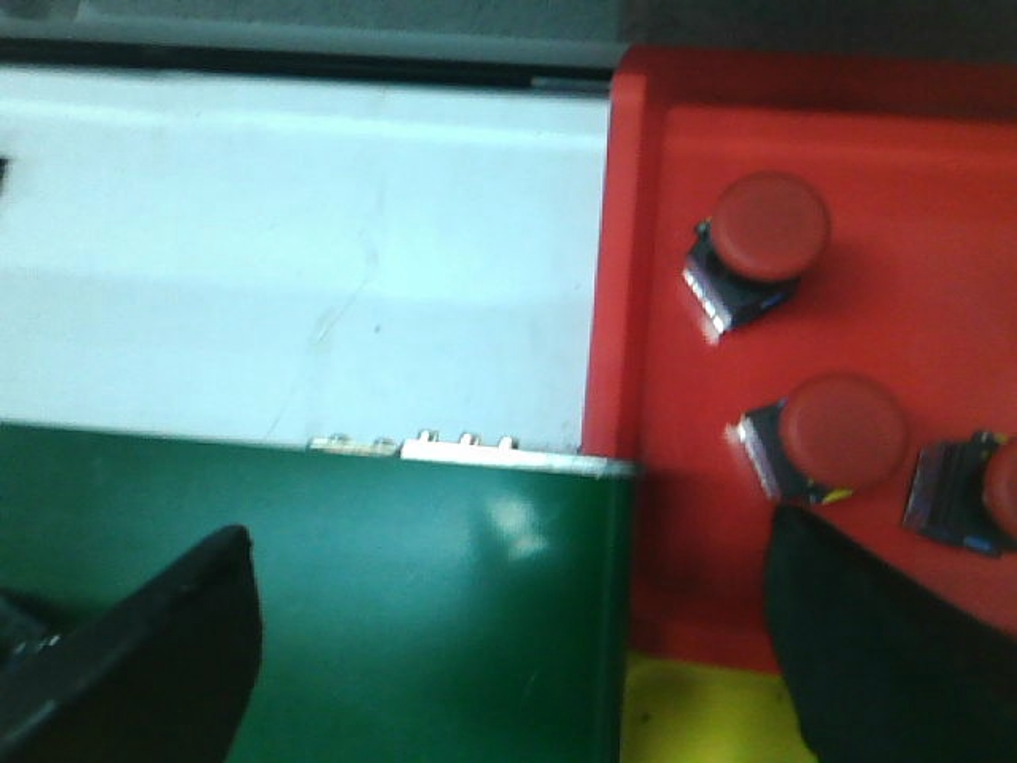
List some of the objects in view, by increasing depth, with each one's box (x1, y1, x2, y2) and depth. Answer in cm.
red push button: [984, 440, 1017, 539]; 23.7 cm
red push button: [779, 374, 909, 490]; 24.1 cm
red push button: [710, 172, 831, 283]; 25.6 cm
yellow plastic bin: [621, 653, 817, 763]; 30.1 cm
red plastic bin: [583, 48, 1017, 671]; 32.2 cm

